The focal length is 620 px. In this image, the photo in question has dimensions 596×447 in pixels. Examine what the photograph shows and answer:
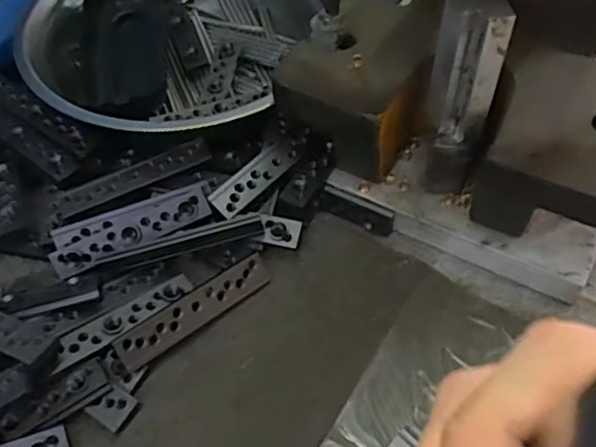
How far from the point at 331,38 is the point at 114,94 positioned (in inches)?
5.78

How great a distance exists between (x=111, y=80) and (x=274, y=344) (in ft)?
0.672

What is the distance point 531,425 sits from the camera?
121mm

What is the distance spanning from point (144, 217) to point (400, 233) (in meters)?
0.144

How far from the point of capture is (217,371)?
0.307 meters

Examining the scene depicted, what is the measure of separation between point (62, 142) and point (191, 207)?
0.305 ft

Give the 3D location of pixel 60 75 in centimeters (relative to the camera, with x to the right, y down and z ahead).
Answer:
(-15.0, -9.3, 39.3)

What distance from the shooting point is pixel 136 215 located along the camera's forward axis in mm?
341

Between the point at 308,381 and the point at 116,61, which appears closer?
the point at 308,381

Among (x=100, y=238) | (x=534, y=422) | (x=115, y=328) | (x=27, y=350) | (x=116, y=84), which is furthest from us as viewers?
(x=116, y=84)

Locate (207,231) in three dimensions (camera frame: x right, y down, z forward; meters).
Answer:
(-0.048, 0.005, 0.334)

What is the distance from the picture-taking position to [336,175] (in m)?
0.362

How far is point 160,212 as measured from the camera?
1.121ft

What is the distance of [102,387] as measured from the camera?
0.977 feet

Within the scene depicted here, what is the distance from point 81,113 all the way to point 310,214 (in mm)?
142

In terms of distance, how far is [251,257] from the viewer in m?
0.339

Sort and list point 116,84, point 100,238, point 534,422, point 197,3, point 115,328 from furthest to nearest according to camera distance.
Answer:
point 197,3, point 116,84, point 100,238, point 115,328, point 534,422

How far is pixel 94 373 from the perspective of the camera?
29.9 cm

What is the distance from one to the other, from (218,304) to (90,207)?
0.096 m

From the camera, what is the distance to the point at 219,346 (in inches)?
12.45

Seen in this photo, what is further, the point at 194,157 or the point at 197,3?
the point at 197,3

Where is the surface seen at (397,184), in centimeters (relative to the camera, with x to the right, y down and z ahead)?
(5.7, -2.2, 35.7)
